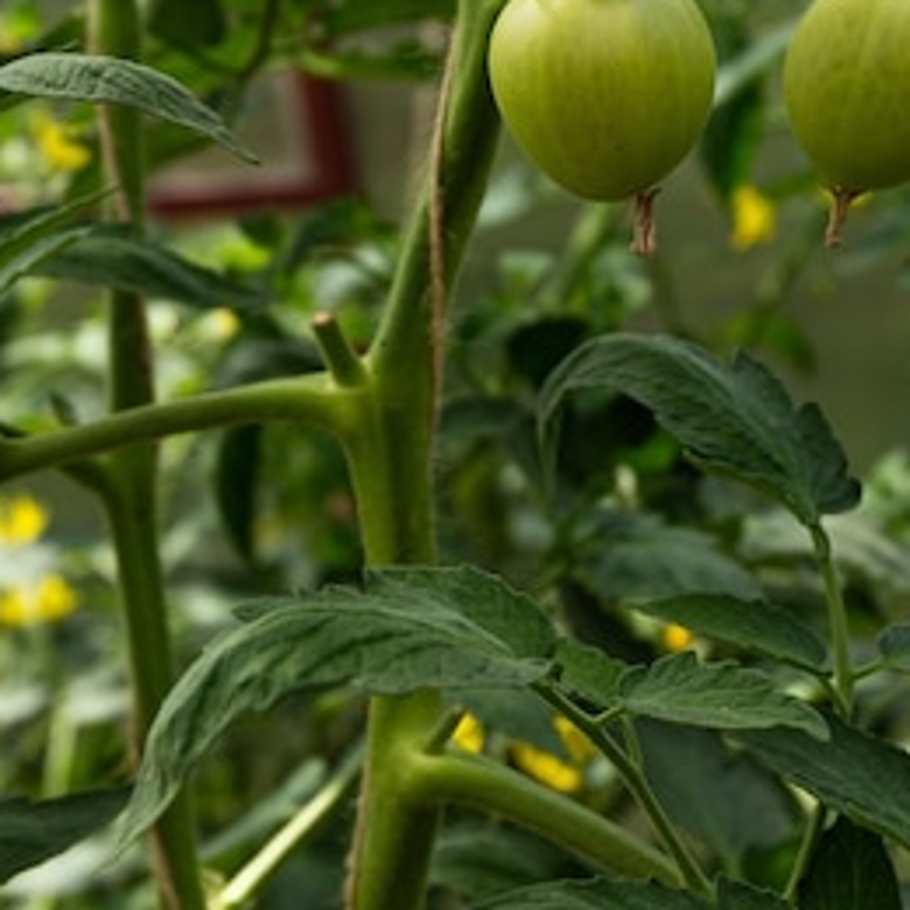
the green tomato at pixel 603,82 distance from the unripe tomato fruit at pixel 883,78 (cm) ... 5.4
